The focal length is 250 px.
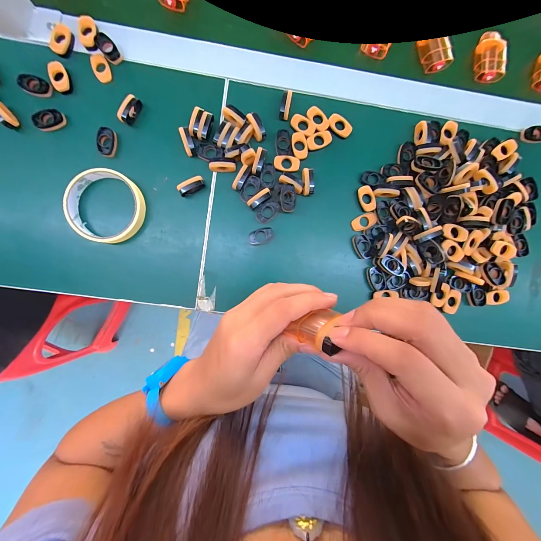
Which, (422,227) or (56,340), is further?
(56,340)

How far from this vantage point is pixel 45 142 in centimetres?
31.2

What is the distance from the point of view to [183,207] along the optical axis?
1.048 feet

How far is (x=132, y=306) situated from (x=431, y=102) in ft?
3.639

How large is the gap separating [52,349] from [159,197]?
1.043m

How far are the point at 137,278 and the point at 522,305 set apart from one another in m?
0.770

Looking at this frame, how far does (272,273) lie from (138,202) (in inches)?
7.29

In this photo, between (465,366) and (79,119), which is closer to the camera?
(465,366)

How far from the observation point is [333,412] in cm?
22.1

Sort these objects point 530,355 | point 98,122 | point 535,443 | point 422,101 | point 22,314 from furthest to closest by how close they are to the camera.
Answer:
1. point 535,443
2. point 530,355
3. point 22,314
4. point 422,101
5. point 98,122

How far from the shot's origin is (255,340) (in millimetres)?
169

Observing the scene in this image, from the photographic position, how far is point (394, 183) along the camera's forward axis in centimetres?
32.3

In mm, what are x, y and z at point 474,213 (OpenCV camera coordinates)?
(258, -73, 316)

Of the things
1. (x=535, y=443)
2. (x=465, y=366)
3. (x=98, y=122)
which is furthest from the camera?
(x=535, y=443)

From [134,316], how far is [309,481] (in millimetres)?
1041

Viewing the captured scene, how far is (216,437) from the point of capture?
18.7cm

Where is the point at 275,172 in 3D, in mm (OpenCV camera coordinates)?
(6, -124, 318)

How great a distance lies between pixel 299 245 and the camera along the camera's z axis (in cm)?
33.7

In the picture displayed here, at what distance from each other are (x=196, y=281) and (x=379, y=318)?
23.7 cm

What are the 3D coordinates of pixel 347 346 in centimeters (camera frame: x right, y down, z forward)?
(4.4, 4.4, 14.5)

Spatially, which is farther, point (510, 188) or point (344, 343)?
point (510, 188)

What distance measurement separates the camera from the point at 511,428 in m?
0.967

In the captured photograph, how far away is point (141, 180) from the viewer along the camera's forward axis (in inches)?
12.45
